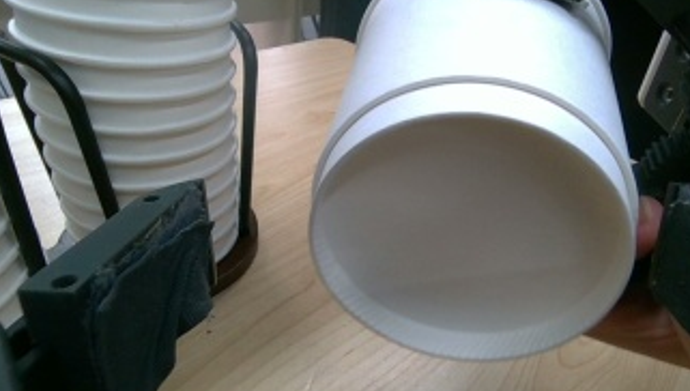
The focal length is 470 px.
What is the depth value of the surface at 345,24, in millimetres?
From the lens, the surface at 345,24 is about 1569 millimetres away.
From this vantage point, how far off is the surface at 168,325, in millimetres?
Seen from the camera, the surface at 168,325 lies at a depth of 79 millimetres.
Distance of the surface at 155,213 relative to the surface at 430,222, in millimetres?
The direct distance between the surface at 430,222 and the surface at 155,213 works out to 49 millimetres.
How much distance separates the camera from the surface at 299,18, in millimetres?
Looking through the camera, the surface at 299,18 is about 1953 millimetres away.
